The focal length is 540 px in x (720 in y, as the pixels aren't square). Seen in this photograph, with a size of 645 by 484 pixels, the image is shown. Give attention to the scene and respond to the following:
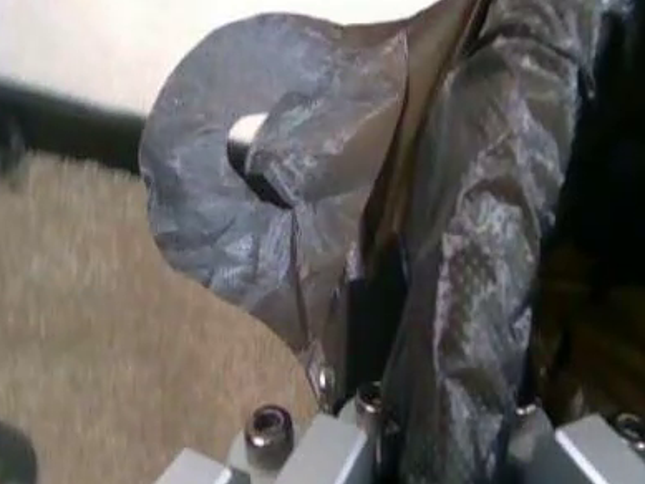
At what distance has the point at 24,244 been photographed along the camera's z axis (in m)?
0.440

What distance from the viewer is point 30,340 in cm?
41.0

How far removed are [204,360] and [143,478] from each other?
8.6 centimetres

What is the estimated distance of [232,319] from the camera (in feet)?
1.581

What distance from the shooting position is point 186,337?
0.458 meters

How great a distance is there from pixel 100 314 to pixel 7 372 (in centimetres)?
7.0

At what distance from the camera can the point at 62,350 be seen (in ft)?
1.361

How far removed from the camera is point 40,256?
44.1cm

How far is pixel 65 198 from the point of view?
18.50 inches

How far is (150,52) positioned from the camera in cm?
43.1

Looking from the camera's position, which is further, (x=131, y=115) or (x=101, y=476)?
(x=131, y=115)

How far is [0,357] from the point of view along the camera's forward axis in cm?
39.7

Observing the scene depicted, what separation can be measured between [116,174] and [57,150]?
0.049 m

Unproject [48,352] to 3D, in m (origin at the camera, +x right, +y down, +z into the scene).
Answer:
(-0.202, 0.062, 0.411)

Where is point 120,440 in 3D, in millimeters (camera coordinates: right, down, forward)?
(-147, 109, 400)

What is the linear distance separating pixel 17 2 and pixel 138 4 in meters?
0.081

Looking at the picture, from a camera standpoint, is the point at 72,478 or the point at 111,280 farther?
the point at 111,280

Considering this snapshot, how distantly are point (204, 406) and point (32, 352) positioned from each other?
127 millimetres

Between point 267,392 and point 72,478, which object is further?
point 267,392

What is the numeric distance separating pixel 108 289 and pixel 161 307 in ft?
0.139

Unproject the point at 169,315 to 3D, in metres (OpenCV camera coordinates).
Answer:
(-0.127, 0.047, 0.460)
